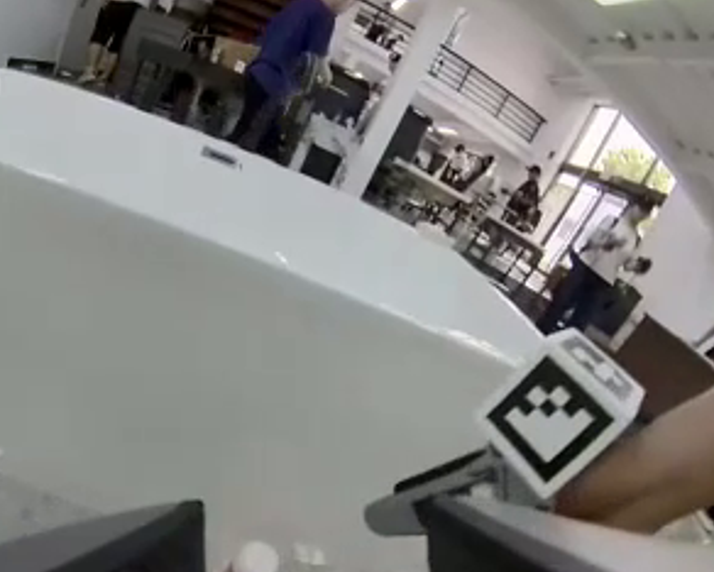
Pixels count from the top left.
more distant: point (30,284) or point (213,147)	point (213,147)
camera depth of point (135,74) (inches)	93.3
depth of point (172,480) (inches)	17.7
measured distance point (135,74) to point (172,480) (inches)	121.0
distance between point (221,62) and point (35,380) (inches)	124.3
